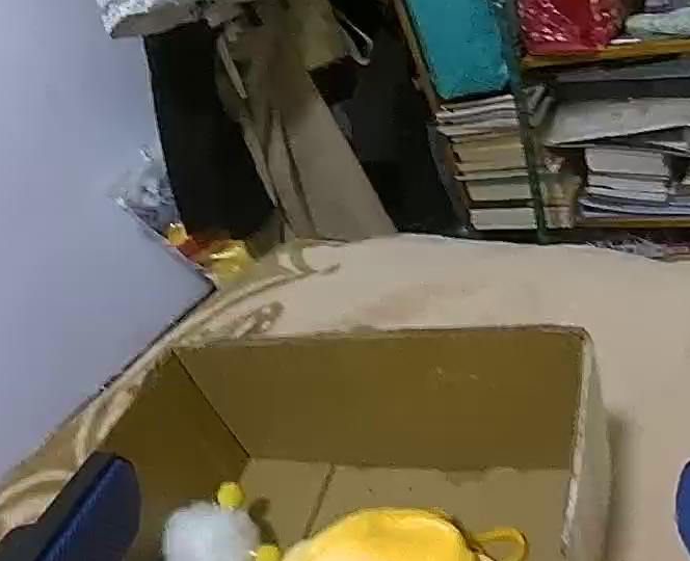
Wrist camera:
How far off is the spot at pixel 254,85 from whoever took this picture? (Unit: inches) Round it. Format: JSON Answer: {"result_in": 46}
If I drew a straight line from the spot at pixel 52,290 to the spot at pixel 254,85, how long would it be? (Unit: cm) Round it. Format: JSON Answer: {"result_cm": 61}
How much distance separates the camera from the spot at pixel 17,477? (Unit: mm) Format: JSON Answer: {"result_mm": 556}
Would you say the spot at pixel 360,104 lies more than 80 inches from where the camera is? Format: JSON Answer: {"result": false}
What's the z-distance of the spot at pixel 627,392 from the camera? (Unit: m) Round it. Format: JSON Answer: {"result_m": 0.37}
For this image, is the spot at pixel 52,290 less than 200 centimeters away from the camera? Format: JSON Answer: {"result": true}
